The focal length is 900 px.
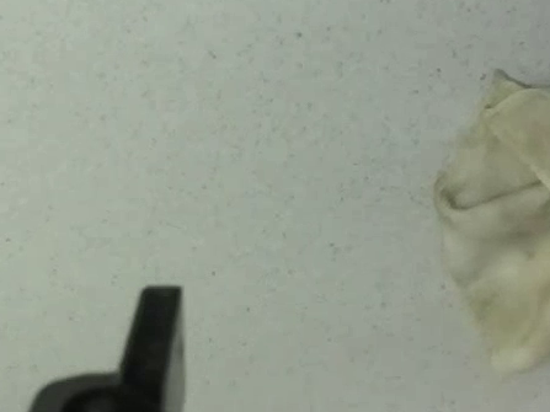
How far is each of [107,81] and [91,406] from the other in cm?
41.8

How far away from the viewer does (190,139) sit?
0.526 metres

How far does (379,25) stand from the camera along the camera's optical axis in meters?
0.481

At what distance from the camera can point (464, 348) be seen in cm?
57.8

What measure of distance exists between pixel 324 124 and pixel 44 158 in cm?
17.1

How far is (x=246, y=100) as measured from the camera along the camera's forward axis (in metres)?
0.510

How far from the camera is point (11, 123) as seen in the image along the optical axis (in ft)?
1.750

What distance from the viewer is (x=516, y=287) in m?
0.541

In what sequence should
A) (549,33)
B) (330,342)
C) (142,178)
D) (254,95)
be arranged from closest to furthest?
(549,33)
(254,95)
(142,178)
(330,342)

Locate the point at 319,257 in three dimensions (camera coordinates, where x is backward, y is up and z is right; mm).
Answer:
(-556, -32, 27)

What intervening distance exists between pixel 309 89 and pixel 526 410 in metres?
0.262

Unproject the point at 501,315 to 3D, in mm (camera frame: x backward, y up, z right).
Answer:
(-553, -66, 137)

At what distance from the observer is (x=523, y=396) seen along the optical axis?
1.940 ft

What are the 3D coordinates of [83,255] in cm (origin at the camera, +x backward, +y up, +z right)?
(-57.5, -3.2, -12.3)

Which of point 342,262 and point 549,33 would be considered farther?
point 342,262

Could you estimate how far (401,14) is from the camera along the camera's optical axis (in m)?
0.476

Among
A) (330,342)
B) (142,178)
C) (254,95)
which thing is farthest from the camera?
(330,342)

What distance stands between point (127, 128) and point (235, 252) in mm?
103

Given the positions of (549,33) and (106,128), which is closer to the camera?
(549,33)

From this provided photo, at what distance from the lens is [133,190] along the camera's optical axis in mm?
547

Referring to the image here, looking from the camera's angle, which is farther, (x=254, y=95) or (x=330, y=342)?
(x=330, y=342)

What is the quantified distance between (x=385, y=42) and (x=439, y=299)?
0.557 ft

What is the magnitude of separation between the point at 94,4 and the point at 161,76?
5.4 cm
